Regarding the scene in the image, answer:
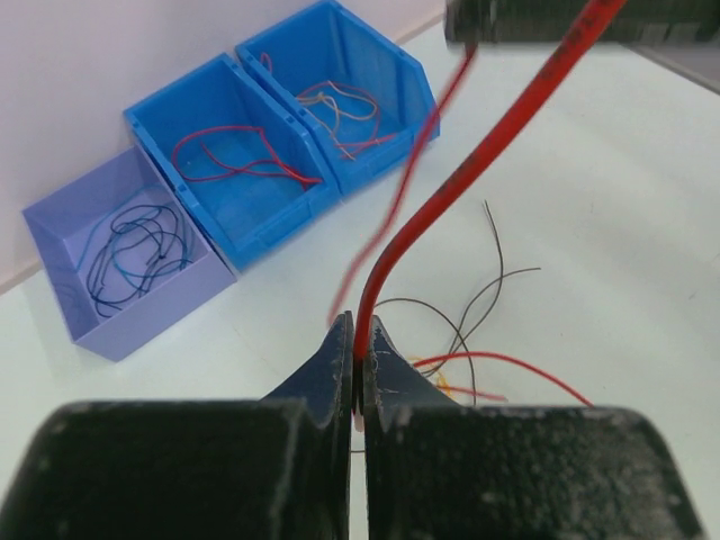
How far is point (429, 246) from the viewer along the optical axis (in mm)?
521

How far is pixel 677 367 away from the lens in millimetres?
421

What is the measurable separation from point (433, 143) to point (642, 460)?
0.60 metres

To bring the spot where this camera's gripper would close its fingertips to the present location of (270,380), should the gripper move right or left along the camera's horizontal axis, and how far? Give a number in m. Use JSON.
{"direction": "left", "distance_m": 0.098}

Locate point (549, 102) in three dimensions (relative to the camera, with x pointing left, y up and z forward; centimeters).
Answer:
(-25.7, 23.6, 60.3)

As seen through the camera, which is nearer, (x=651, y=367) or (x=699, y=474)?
(x=699, y=474)

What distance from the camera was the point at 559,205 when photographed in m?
0.52

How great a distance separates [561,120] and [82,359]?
674mm

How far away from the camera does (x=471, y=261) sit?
50.3 centimetres

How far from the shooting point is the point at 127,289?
545mm

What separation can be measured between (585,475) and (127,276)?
0.61 metres

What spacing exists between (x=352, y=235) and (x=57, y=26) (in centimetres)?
37.7

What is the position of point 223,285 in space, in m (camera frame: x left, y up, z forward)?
(0.167, -0.014, 0.523)

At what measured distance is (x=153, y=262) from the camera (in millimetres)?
559

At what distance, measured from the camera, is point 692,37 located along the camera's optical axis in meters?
0.10

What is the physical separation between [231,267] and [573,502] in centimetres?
53.9

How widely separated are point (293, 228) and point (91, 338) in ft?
0.80

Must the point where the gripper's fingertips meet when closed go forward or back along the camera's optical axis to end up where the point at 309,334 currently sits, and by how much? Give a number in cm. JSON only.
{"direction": "forward", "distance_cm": 33.9}

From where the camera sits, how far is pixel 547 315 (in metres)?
0.46

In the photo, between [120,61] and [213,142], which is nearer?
[120,61]

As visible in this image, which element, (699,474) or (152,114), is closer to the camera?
(699,474)

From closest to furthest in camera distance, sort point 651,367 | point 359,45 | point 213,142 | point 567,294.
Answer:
1. point 651,367
2. point 567,294
3. point 359,45
4. point 213,142

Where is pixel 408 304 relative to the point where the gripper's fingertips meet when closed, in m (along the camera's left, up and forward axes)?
(-0.052, -0.017, 0.340)

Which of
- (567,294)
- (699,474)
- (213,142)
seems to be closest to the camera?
(699,474)

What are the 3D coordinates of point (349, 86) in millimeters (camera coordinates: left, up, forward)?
(22, 283, 663)

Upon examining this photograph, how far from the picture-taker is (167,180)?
0.53 meters

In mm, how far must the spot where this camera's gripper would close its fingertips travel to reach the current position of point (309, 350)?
342
